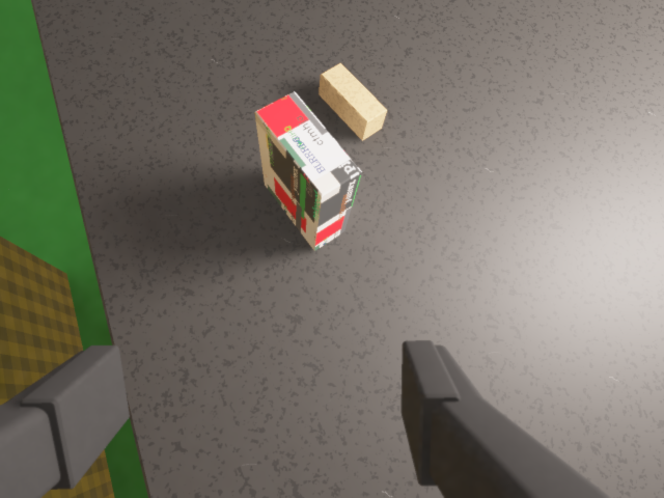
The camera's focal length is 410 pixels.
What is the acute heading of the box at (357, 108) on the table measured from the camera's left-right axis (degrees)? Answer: ~51°.
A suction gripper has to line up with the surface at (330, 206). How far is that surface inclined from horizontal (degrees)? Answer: ~90°.
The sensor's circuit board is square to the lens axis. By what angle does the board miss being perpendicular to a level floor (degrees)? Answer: ~69°.
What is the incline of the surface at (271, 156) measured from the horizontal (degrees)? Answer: ~90°.
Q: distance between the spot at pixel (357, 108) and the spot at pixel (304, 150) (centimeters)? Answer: ~10.0 cm.
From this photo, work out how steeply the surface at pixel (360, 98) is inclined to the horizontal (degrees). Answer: ~0°.
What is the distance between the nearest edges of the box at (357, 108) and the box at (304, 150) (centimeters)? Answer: ~5.4 cm.
